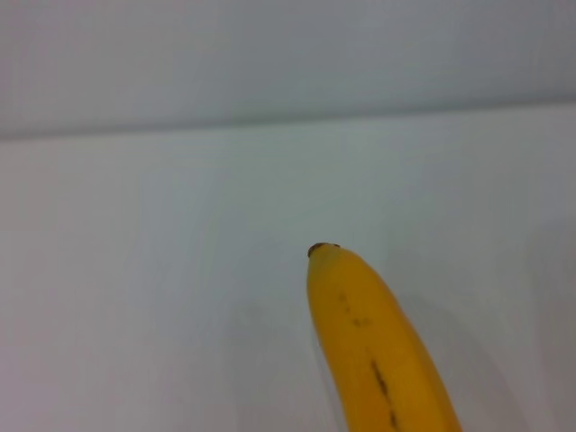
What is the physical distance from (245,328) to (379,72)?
0.739ft

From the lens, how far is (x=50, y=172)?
17.36 inches

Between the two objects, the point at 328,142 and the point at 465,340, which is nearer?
the point at 465,340

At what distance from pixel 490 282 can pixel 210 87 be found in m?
0.256

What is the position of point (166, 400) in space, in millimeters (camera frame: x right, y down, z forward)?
(-62, 94, 281)

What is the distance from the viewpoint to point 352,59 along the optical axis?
41.1 centimetres

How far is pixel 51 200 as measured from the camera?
0.414 m

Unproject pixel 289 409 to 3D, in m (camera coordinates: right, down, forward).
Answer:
(0.001, 0.095, 0.269)

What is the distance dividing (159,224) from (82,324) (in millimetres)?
86

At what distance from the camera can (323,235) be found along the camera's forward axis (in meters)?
0.351

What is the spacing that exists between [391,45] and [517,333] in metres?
0.222

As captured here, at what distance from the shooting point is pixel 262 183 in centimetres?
39.7

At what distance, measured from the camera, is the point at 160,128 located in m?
0.473

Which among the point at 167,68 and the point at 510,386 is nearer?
the point at 510,386

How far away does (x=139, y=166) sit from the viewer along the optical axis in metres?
0.432

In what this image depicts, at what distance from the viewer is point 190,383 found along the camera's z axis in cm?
28.6

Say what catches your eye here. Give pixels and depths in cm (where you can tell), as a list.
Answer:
- banana [374,347]
- white table [144,270]: 34.9 cm

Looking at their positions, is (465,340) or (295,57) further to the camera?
(295,57)
